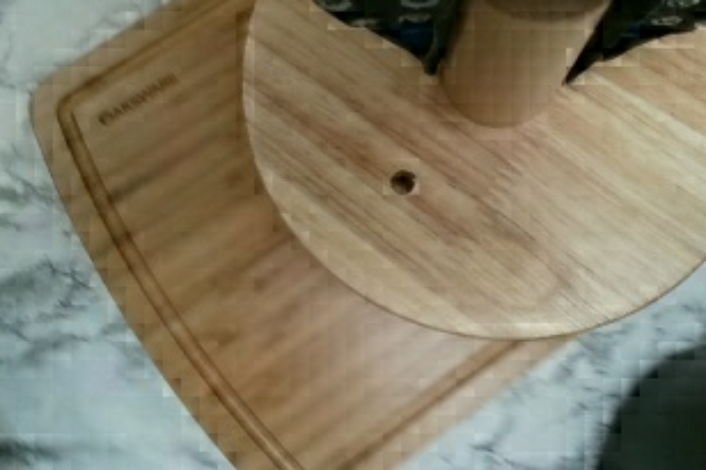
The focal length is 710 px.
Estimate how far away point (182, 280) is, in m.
0.39
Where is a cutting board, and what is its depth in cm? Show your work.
Pixel: (319, 384)
Edge pixels: (108, 44), (430, 438)
Span in pixels = sqrt((430 - 108)^2 + (438 - 44)^2) = 509 px
Real span ≈ 29.1 cm
Depth = focal length * real span / span in pixels = 710 * 29.1 / 509 = 40.6 cm
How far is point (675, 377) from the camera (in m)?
0.39
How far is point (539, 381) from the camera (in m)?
0.41
